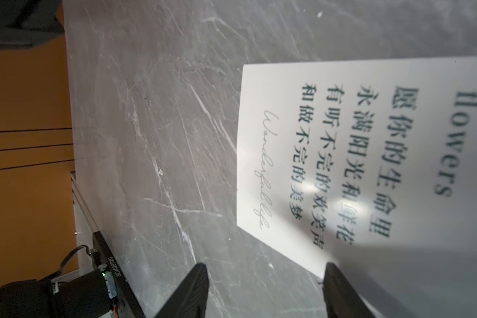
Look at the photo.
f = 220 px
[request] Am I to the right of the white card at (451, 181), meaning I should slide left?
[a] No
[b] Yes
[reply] [a]
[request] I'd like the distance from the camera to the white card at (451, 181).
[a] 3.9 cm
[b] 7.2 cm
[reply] [b]
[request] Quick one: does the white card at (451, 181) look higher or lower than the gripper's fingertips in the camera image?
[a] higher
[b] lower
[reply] [a]
